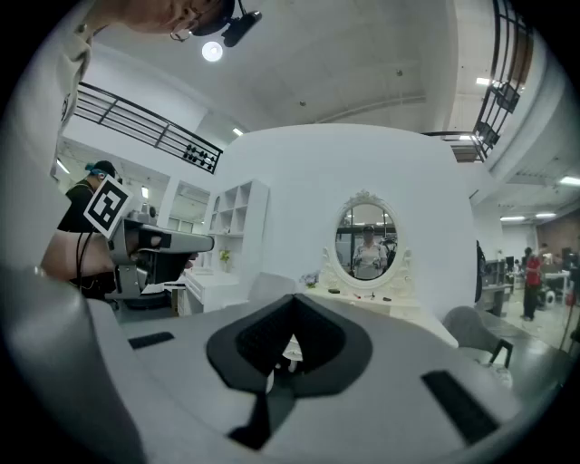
<question>In this image, is the surface at 383,313 over 1000 millimeters away from the camera? Write 1 for yes and 0 for no.</question>
<answer>0</answer>
<question>What's the camera depth reading for the surface at 207,115, in millimetres? Reply in plain English.</question>
<answer>The photo places the surface at 207,115 at a depth of 3528 millimeters.</answer>
<question>Ranking the surface at 409,249 and the surface at 216,282 by distance from the camera, which comes out farther? Reply in plain English.</question>
<answer>In terms of distance to the camera, between the surface at 409,249 and the surface at 216,282 the larger belongs to the surface at 216,282.</answer>
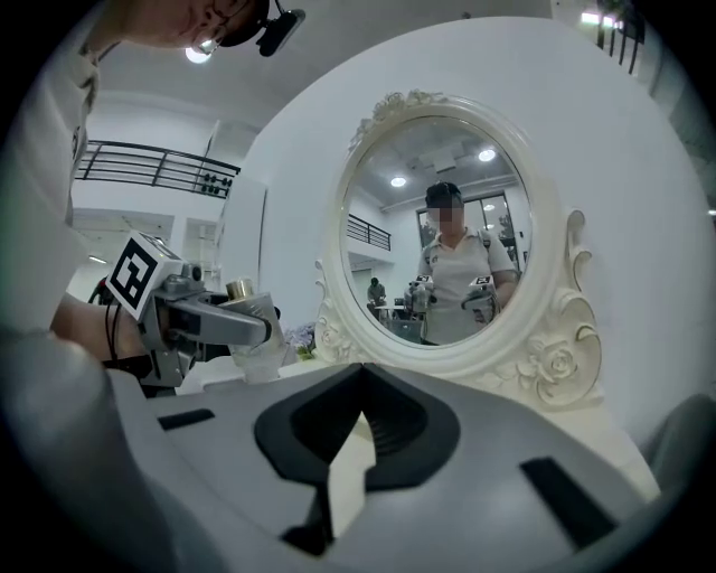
<question>In this image, is the surface at 432,165 over 690 millimeters away from the camera? Write 1 for yes and 0 for no.</question>
<answer>0</answer>
<question>What's the camera depth reading for the surface at 469,309, in millimetres? Reply in plain English.</question>
<answer>The photo places the surface at 469,309 at a depth of 287 millimeters.</answer>
<question>Ranking the surface at 376,147 and the surface at 488,369 by distance from the camera, which comes out farther? Reply in plain English.</question>
<answer>In terms of distance to the camera, between the surface at 376,147 and the surface at 488,369 the larger belongs to the surface at 376,147.</answer>
